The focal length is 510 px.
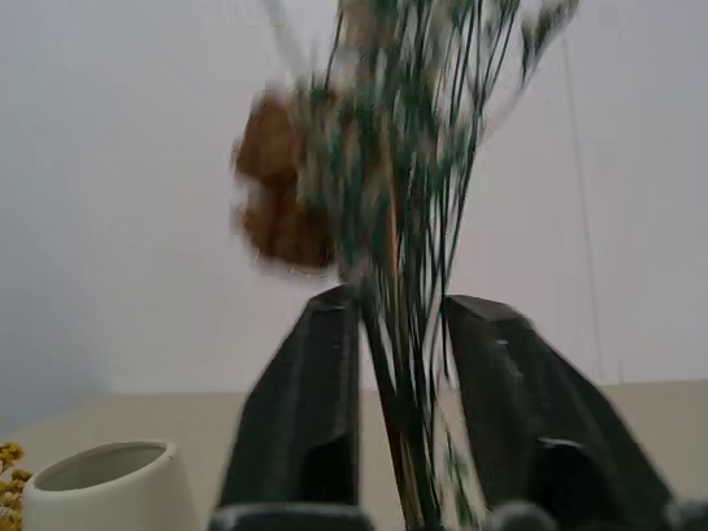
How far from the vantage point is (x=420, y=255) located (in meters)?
0.099

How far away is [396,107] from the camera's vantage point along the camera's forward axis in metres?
0.092

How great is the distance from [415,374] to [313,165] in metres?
0.047

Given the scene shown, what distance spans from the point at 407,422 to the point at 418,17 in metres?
0.079

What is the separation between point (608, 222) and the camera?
0.606m

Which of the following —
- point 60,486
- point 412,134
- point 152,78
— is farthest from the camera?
point 152,78

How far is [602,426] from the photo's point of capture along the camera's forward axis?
2.62 inches

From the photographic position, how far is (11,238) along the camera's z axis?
92.1 centimetres

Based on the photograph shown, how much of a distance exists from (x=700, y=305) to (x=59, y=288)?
0.968 m

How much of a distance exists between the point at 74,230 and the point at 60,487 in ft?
2.434

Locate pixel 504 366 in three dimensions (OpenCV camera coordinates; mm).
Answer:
(21, 14, 73)

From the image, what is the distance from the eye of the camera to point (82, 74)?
2.743ft

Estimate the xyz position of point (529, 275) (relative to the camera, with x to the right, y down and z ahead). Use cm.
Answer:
(22.0, 1.3, 63.8)

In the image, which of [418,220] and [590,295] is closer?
[418,220]

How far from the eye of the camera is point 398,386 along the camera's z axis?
0.105 metres

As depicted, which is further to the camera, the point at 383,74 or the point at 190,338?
the point at 190,338

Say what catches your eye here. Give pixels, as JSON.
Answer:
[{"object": "white vase", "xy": [108, 501]}]

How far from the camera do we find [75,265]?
0.881 meters
